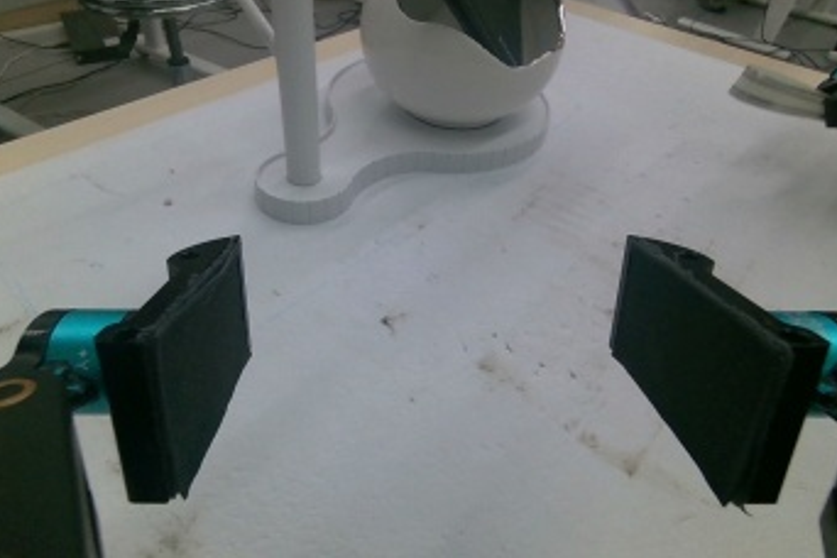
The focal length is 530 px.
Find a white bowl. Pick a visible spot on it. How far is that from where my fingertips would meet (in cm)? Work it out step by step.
Where the fingertips would meet: pixel (429, 299), depth ≈ 11.4 cm
White bowl: pixel (436, 72), depth ≈ 32.0 cm
Ahead = object depth - fingertip depth = 32.0 - 11.4 = 20.6 cm
Right of the fingertips ≈ 2.2 cm
Down from the fingertips ≈ -12.3 cm
Straight-line distance = √(ahead² + right² + down²) = √(20.6² + 2.2² + (-12.3)²) = 24.1 cm
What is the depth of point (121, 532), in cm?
18.3
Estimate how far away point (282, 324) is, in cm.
25.4
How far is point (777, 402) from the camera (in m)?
0.068
